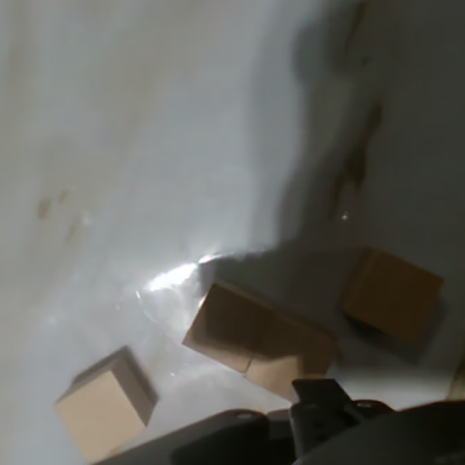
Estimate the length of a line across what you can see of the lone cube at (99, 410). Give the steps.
Physical span ≈ 4.5 cm
Edges: (68, 430), (148, 380)
Span in pixels = sqrt((148 - 68)^2 + (430 - 380)^2) = 94 px
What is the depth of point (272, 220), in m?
0.288
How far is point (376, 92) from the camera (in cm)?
28.2
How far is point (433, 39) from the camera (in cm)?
27.9
